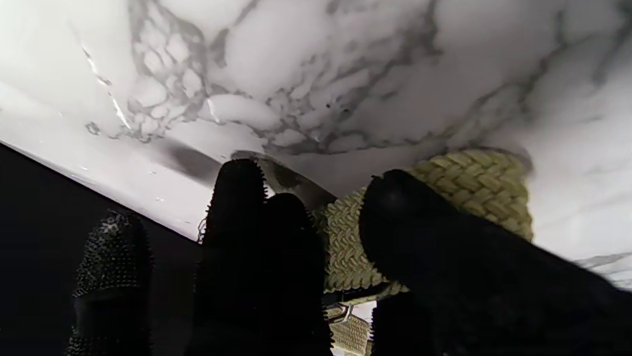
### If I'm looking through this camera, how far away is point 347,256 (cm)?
Approx. 11 centimetres

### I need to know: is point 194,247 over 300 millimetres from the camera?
No

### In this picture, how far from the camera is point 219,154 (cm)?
Approx. 13 centimetres

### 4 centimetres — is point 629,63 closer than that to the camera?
No

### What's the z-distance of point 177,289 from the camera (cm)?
Approx. 21 centimetres

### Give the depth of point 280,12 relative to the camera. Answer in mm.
Approx. 79 millimetres

